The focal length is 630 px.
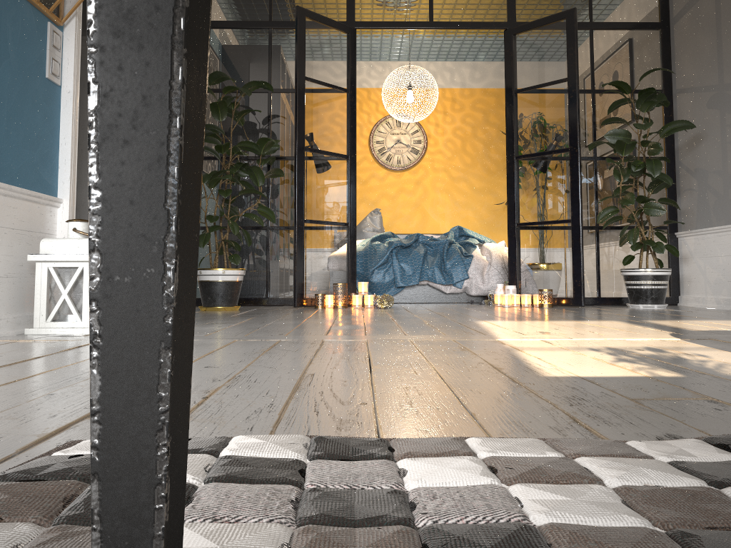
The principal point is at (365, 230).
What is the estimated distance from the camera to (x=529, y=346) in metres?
2.08

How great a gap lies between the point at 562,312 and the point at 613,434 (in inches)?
130

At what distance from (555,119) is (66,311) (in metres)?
3.81

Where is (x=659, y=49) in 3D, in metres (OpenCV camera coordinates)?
(2.48, -1.53, 5.33)

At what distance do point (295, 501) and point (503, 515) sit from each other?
0.61 ft

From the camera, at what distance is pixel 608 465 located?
67cm

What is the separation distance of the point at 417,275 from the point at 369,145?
286 cm

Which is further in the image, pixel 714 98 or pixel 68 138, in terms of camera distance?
pixel 714 98

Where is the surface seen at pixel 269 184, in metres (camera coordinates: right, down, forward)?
(-0.79, -0.38, 5.20)

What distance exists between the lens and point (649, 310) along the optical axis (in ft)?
14.2

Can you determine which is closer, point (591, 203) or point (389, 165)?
point (591, 203)

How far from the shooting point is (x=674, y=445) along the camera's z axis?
780 mm

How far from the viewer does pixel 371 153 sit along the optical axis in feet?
26.0

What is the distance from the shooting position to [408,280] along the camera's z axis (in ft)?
18.0

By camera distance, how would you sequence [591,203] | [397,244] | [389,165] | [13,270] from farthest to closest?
[389,165] > [397,244] > [591,203] > [13,270]

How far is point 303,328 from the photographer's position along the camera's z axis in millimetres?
2836

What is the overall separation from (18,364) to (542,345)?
1.57 metres

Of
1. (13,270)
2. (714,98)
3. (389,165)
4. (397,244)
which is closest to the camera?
(13,270)

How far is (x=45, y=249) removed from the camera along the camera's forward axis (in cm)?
258

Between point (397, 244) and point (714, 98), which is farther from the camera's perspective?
point (397, 244)

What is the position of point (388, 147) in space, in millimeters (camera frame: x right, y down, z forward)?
(290, -1043, 7883)

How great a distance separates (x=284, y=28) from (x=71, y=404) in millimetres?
4645

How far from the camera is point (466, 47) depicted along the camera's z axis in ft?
24.7
